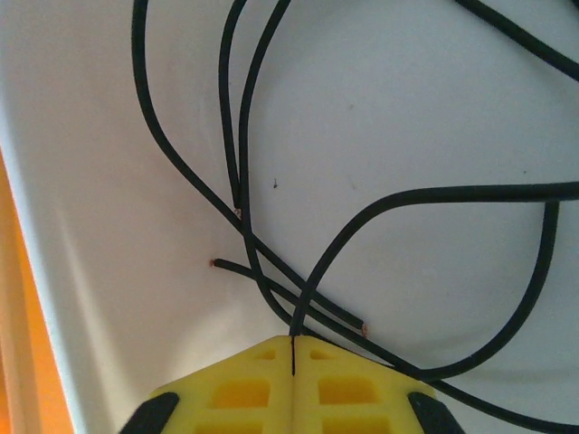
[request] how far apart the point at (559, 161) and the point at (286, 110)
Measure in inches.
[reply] ~3.2 in
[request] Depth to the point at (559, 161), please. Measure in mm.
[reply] ~96 mm
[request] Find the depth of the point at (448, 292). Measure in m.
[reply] ~0.109 m
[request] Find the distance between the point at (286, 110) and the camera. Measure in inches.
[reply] ~4.8 in
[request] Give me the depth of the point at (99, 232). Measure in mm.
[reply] ~94 mm
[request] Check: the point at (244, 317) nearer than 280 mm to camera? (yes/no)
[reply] Yes
